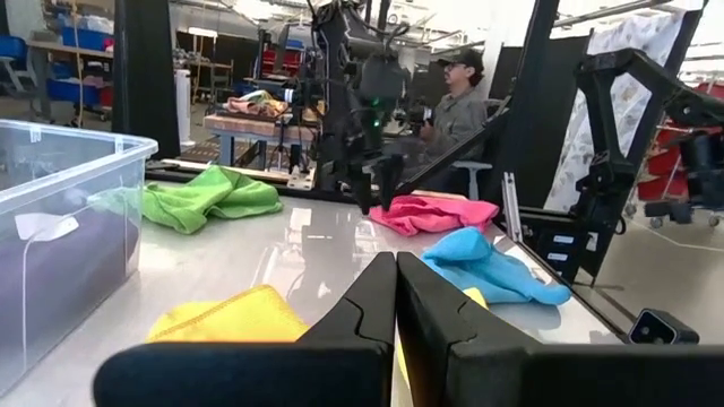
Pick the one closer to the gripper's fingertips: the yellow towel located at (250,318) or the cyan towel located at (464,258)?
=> yellow towel
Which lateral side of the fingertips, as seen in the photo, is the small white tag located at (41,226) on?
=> left
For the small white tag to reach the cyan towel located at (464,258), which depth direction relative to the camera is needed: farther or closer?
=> farther
